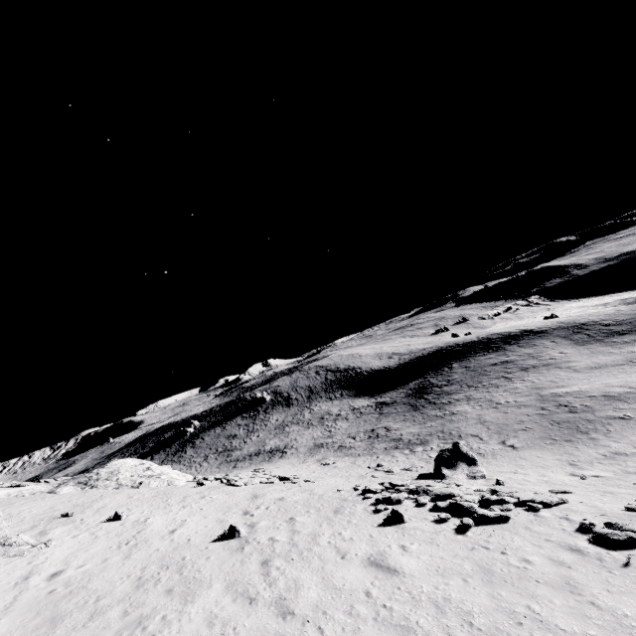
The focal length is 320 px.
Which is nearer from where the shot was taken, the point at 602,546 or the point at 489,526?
the point at 602,546

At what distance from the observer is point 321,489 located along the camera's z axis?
67.8ft

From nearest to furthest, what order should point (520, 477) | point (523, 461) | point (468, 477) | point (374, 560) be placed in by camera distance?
point (374, 560) < point (520, 477) < point (468, 477) < point (523, 461)

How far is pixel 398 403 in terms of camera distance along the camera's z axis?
196 ft

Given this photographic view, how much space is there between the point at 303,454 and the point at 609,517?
44.0 m

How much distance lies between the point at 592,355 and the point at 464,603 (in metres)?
52.8

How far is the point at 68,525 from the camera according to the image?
1627 centimetres

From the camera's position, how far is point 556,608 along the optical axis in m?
7.12

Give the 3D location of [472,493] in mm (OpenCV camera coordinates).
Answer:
(7354, 8347, 15133)

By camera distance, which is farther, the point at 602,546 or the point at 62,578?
the point at 62,578

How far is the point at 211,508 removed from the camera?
17297 mm

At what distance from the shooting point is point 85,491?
23.7 m

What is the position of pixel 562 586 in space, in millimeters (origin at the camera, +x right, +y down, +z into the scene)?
(5997, 6581, 7785)

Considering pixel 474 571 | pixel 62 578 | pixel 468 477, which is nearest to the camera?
pixel 474 571

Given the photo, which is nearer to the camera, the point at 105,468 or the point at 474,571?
the point at 474,571

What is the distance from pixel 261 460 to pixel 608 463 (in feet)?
158

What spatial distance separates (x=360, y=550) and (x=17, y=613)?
33.8 ft

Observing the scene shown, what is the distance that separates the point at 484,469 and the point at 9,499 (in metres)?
33.5

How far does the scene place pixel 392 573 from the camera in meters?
9.23

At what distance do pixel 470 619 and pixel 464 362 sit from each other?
2522 inches

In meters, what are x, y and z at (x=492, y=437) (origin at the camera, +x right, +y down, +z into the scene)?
(16.15, 11.09, 29.45)

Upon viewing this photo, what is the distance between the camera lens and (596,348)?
1911 inches

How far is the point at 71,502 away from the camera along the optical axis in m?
20.6
